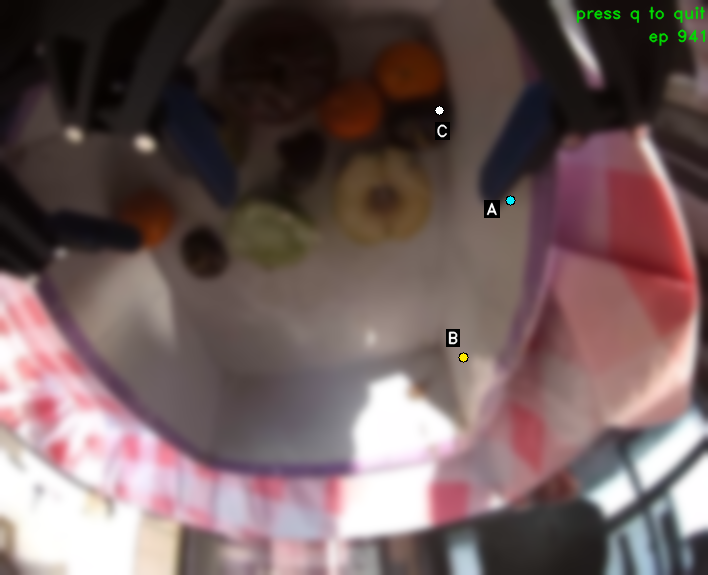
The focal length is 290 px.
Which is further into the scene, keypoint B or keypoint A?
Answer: Probably keypoint B.
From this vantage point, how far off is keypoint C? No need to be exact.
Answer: Roughly 14 cm.
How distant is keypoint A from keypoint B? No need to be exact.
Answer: Straight line: 14 cm.
